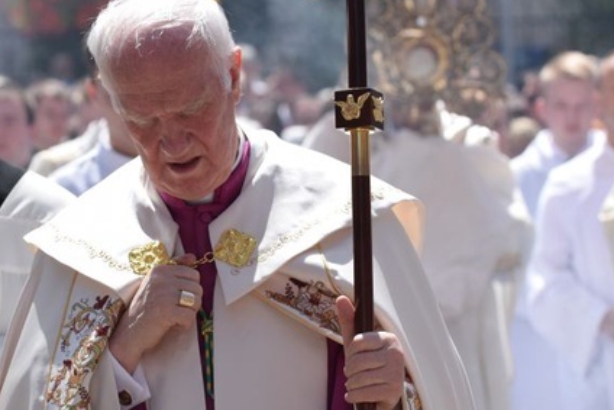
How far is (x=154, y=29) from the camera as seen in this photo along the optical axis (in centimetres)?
351

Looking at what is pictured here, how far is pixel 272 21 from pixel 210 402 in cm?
1214

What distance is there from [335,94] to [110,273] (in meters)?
0.55

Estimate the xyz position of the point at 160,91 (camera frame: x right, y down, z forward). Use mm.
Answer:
(-258, -198, 3490)

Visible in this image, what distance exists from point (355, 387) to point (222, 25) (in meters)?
0.70

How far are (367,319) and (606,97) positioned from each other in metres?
5.07

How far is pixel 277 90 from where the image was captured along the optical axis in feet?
41.5

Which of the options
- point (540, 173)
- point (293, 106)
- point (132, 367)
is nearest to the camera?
point (132, 367)

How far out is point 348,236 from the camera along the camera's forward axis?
12.1ft

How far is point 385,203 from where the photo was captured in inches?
145

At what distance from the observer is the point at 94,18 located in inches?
152

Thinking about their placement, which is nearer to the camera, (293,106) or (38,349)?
(38,349)

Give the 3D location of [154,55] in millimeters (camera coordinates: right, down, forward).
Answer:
(-269, -263, 3500)

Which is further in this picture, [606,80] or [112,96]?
[606,80]

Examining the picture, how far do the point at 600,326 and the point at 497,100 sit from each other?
44.4 inches

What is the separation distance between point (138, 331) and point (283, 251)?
302mm

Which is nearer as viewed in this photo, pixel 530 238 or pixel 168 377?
pixel 168 377

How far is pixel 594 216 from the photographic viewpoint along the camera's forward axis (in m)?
8.06

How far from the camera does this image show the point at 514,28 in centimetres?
2806

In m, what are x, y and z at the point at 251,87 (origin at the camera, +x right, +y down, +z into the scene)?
(-0.36, -0.75, 12.76)

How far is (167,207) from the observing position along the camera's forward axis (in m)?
3.74

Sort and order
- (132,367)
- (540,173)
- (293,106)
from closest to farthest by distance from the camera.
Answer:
(132,367) < (540,173) < (293,106)

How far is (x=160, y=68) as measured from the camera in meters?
3.50
